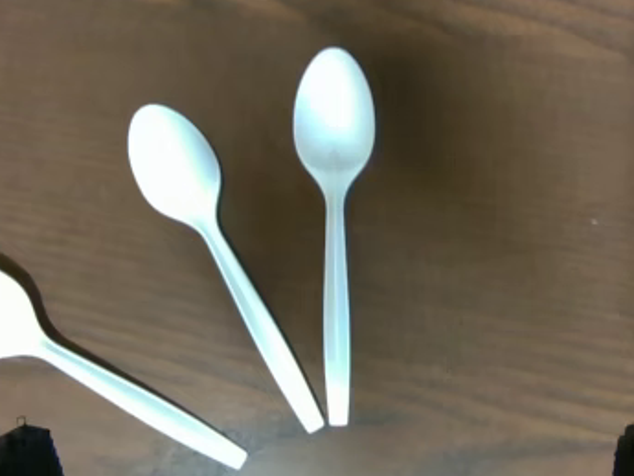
1. How far back from the lens is pixel (x=96, y=22) (centimetres)? Tell me briefly.
The camera is 29.4 centimetres from pixel (x=96, y=22).
2. Work out how far pixel (x=111, y=344) is from the camera's viewpoint. Use centimetres. Tell me briefly.
Looks like 26.4 centimetres.
3. How far off is pixel (x=265, y=291) from whoever took this picture (centimetres)? Tell me briefly.
It's 26.9 centimetres away.
4. What's the camera depth reading for pixel (x=625, y=276) (centimetres)? Tell me briefly.
I'd estimate 27.0 centimetres.
5. Pixel (x=592, y=184): less than 60 centimetres from camera? (yes/no)
Yes
